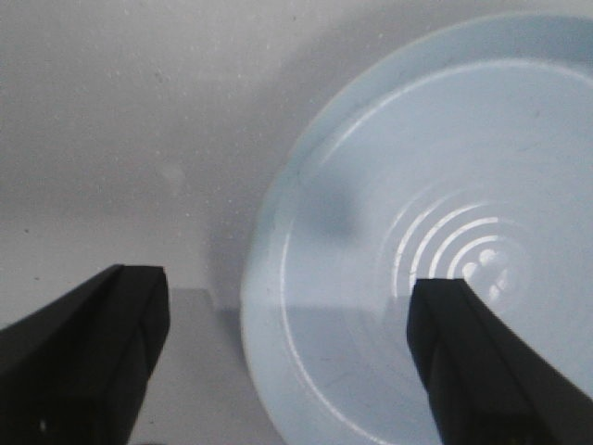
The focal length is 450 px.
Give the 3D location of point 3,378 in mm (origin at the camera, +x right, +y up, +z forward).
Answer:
(-42, -25, 66)

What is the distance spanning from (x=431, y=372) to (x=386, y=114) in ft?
0.300

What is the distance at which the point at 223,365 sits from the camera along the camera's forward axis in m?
0.172

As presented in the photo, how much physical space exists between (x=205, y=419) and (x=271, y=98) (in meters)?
0.123

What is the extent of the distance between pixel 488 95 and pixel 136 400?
142 millimetres

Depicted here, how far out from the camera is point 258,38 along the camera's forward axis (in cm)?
15.0

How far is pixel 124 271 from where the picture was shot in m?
0.105

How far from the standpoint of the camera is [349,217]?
16.4 cm

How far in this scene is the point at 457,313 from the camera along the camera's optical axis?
9.6cm

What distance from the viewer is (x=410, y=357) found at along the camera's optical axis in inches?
7.01

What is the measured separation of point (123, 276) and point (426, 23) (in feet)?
0.404

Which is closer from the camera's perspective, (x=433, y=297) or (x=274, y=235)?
(x=433, y=297)

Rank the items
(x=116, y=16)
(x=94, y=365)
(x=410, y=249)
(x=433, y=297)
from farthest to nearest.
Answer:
(x=410, y=249)
(x=116, y=16)
(x=433, y=297)
(x=94, y=365)

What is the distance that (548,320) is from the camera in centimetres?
17.9

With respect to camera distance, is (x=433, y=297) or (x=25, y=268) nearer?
(x=433, y=297)

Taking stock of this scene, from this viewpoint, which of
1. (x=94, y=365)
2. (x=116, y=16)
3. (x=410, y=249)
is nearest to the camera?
(x=94, y=365)

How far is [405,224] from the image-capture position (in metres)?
0.167

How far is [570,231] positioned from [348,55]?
0.106 metres

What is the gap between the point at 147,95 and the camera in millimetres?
151

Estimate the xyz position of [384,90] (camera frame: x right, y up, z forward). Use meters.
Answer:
(0.030, 0.038, 0.156)

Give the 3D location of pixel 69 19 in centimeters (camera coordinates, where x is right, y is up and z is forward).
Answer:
(-7.2, 5.7, 14.5)

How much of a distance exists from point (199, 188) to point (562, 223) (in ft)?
0.441
